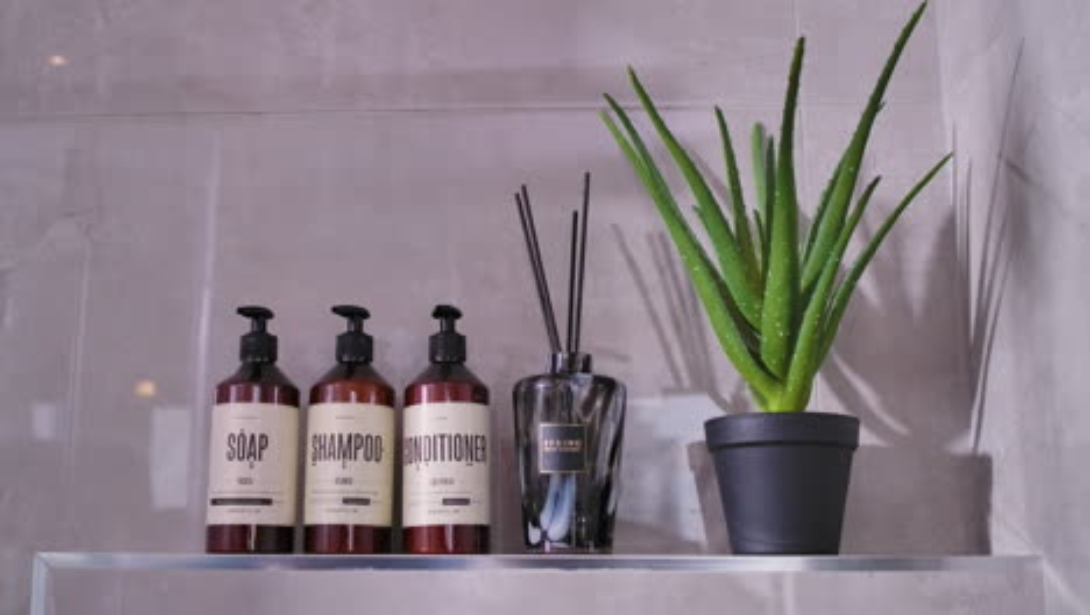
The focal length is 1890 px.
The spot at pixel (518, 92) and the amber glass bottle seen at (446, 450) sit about 0.39 meters from each other.
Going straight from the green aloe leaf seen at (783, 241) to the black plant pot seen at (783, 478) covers 0.20 meters.
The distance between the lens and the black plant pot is 1.56 meters.
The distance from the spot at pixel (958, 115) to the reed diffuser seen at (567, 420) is 0.47 meters.
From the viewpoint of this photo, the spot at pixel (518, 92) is 1.79 meters away.
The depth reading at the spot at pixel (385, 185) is 1.78 meters.
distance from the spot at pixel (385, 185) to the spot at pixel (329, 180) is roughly 0.05 meters
